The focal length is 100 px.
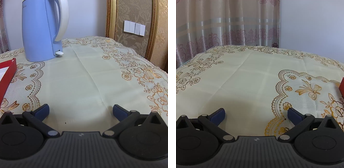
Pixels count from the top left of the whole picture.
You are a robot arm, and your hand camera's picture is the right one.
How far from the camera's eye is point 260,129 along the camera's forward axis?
0.432 feet

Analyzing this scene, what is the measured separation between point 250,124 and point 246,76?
0.133m

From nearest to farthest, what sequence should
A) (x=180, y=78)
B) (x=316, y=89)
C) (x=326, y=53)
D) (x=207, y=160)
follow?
(x=207, y=160) < (x=316, y=89) < (x=180, y=78) < (x=326, y=53)

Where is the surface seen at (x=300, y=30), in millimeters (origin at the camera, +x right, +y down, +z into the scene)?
(463, -594, 897)

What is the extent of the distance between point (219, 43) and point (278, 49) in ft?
1.447

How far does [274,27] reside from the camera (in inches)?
39.96

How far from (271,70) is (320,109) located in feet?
0.541

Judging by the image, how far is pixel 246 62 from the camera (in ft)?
1.020

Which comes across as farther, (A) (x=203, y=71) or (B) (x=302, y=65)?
(B) (x=302, y=65)

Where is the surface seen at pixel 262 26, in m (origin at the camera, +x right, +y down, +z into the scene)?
(0.027, -0.613, 0.899)

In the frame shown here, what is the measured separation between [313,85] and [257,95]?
147 mm

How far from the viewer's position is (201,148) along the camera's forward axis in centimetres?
4.1

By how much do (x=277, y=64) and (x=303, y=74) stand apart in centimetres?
8.8

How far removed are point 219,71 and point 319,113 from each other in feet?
0.891

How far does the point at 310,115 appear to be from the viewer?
3.62 inches

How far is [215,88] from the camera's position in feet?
0.668

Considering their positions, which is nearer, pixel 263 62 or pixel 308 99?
pixel 308 99

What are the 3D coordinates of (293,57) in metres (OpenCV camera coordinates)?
(0.136, -0.107, 0.361)

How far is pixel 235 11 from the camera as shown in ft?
1.957

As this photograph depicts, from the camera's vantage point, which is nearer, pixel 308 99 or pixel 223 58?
pixel 308 99

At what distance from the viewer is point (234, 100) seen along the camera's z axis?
0.575ft

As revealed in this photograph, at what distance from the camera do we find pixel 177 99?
0.532 feet

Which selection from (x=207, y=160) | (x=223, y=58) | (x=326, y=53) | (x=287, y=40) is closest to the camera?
(x=207, y=160)
